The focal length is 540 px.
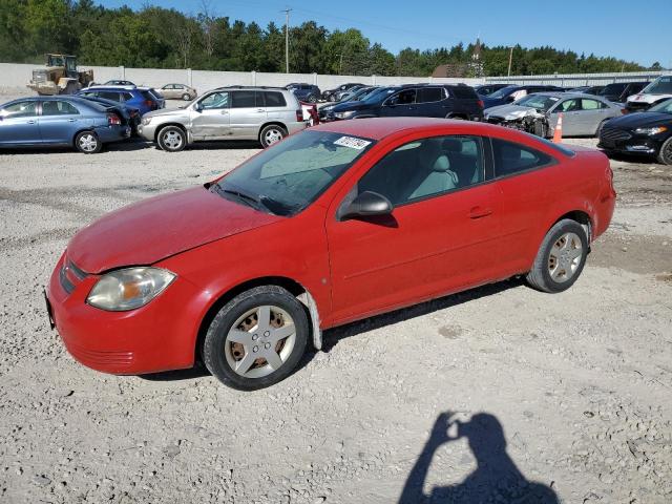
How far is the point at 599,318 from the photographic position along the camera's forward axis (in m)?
4.32

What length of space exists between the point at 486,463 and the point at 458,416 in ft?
1.31

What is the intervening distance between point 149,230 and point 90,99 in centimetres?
1417

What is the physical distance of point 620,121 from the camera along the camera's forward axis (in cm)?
1245

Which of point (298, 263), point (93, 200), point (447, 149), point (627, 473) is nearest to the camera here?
point (627, 473)

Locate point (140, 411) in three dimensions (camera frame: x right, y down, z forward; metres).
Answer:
(-1.16, 0.94, 3.19)

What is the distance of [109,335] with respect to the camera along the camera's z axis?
2980 mm

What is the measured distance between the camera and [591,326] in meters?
4.19

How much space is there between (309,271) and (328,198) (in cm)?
49

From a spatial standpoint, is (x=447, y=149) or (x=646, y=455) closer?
(x=646, y=455)

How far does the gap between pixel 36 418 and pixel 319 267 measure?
1.85m

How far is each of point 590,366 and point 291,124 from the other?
12.5 meters

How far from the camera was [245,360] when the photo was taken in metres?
3.26

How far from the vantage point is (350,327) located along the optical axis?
4199 mm

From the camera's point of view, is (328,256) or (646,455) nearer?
(646,455)

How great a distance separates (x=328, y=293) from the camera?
3451mm

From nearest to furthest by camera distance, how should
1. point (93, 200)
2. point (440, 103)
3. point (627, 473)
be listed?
point (627, 473), point (93, 200), point (440, 103)

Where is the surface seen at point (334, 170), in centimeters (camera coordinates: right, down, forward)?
(-1, -56, 369)

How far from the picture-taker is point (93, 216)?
736 centimetres

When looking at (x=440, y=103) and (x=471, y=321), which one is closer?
(x=471, y=321)

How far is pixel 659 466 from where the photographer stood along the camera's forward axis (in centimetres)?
270

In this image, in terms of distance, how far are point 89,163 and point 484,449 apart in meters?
11.7

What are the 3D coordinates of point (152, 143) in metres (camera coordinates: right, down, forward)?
(-5.53, -3.28, 16.30)
